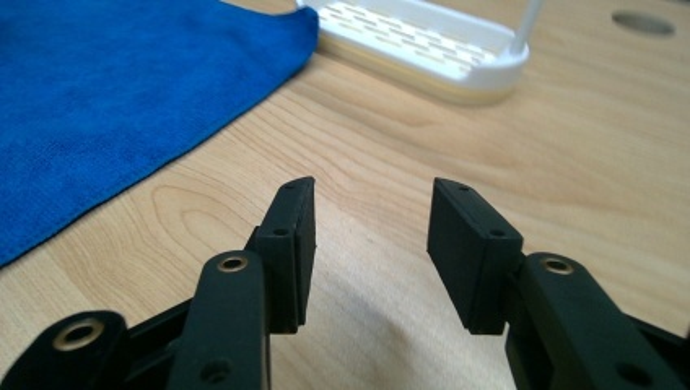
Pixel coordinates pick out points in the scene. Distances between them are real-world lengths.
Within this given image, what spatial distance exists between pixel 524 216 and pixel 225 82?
0.18 meters

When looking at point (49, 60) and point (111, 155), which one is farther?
point (49, 60)

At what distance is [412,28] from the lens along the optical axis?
25.4cm

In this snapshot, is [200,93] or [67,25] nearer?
[200,93]

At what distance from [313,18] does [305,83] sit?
51mm

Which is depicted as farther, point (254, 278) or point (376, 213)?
point (376, 213)

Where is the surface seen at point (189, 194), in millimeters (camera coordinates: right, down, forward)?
(-71, -1, 163)

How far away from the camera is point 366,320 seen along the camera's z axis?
0.13 metres

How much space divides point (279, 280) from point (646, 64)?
32.4 centimetres

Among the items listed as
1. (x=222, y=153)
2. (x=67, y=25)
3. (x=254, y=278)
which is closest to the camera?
(x=254, y=278)

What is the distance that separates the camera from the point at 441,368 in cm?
11.7

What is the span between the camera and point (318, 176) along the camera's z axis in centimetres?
17.3

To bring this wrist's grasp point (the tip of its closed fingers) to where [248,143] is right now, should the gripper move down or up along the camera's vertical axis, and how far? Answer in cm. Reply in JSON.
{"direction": "up", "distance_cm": 3.6}

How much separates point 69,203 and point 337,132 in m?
0.13

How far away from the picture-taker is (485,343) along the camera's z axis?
12.3 cm

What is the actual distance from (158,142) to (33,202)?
0.06m

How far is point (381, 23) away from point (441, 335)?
218 mm

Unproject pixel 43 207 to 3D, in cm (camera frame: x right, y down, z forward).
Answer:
(-13.2, 0.5, 15.4)

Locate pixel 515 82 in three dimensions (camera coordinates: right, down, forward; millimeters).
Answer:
(104, -69, 212)

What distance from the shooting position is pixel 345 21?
9.85 inches

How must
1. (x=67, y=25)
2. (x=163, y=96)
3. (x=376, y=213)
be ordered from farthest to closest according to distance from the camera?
1. (x=67, y=25)
2. (x=163, y=96)
3. (x=376, y=213)

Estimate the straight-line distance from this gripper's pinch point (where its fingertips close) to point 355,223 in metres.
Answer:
0.04

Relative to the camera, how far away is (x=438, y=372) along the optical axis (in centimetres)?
11.6

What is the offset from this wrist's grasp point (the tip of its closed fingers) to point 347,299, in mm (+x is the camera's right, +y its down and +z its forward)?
(-8, 31, 20)

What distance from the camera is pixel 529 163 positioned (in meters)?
0.18

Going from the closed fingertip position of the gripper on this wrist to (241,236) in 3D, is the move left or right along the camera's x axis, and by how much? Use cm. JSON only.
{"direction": "left", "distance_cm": 5.2}

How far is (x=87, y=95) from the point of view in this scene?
0.692 feet
